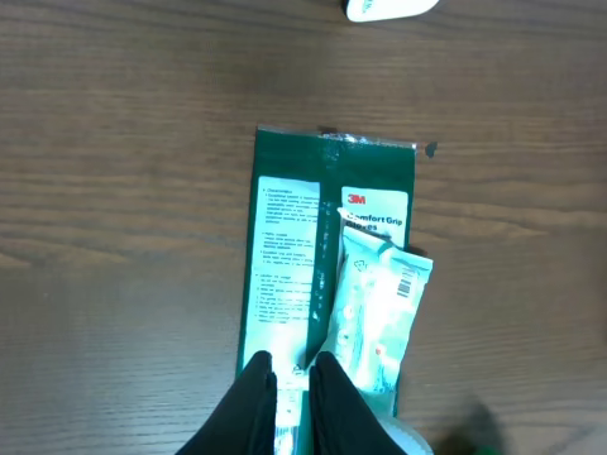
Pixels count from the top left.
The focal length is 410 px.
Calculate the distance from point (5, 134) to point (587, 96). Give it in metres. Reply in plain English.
Roughly 0.529 m in a straight line.
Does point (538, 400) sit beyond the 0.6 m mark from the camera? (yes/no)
No
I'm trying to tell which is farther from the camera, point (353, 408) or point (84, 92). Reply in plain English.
Looks like point (84, 92).
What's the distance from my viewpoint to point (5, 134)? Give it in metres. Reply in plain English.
Approximately 0.312 m.
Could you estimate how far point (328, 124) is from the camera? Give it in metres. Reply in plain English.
The depth is 0.362 m.
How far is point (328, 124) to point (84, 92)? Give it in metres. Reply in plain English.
~0.204 m
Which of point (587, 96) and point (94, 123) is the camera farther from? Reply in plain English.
Point (587, 96), by depth.
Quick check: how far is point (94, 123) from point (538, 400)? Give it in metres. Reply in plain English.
0.456 m
